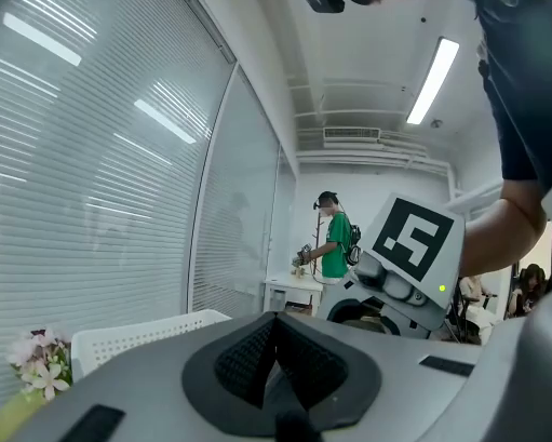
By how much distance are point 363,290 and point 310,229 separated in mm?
2823

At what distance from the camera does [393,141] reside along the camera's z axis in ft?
7.621

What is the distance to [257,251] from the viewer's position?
57.86 inches

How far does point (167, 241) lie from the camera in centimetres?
62.1

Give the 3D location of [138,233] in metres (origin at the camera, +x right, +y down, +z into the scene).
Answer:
(-0.506, 0.041, 0.495)

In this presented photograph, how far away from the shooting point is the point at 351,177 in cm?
297.5

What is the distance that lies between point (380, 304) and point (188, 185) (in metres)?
0.821

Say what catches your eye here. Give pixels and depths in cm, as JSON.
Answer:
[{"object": "basket", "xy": [144, 336], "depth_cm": 24.9}]

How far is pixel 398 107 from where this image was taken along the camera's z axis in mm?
1981

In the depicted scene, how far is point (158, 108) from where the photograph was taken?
51.1 centimetres

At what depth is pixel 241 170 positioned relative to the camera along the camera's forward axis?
115.2 centimetres

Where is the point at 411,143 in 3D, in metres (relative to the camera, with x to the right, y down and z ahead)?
(2.331, -1.387, 2.238)

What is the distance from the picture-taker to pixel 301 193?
10.151 ft

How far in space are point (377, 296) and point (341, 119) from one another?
329.7cm

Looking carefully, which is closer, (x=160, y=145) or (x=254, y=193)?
(x=160, y=145)

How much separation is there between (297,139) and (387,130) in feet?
5.566

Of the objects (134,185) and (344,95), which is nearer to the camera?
(134,185)

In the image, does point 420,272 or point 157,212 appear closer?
point 420,272
